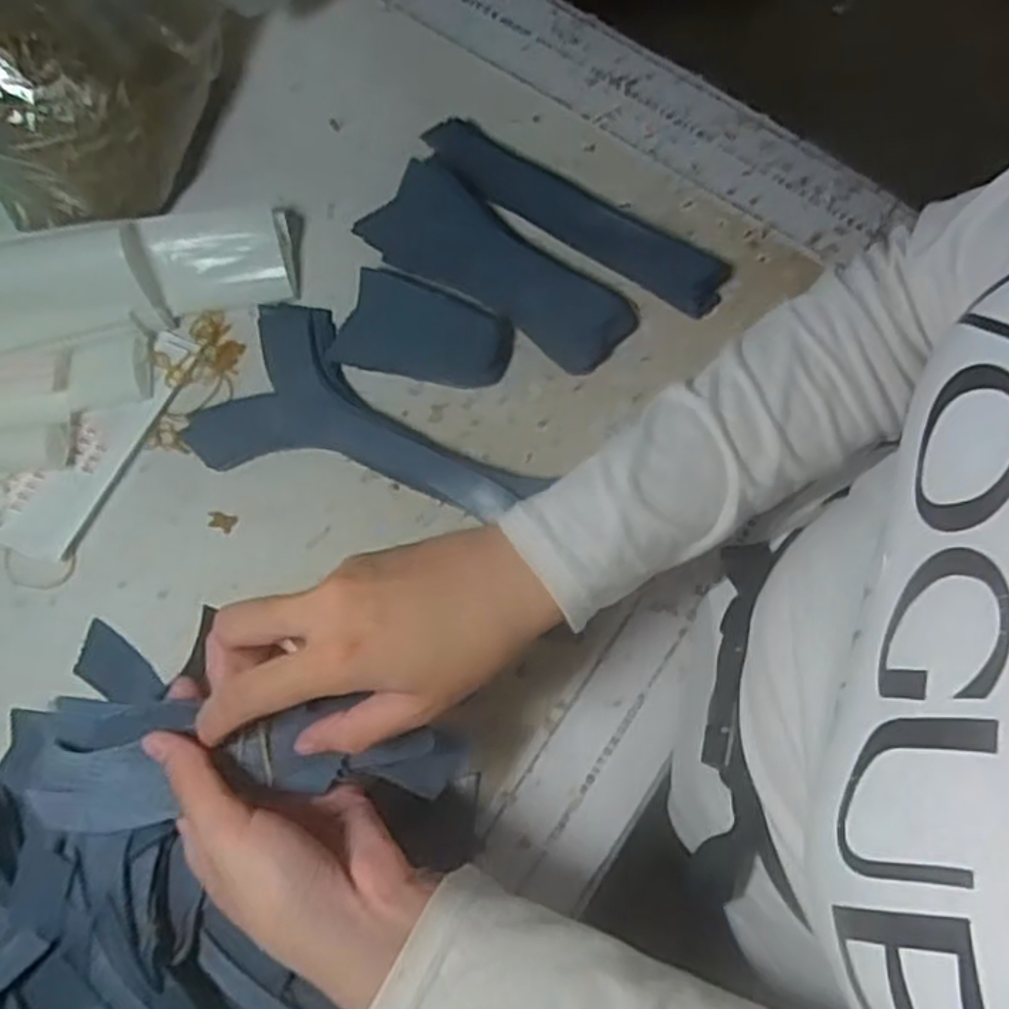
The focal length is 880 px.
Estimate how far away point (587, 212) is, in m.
0.532
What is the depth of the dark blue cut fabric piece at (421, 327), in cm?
52.0
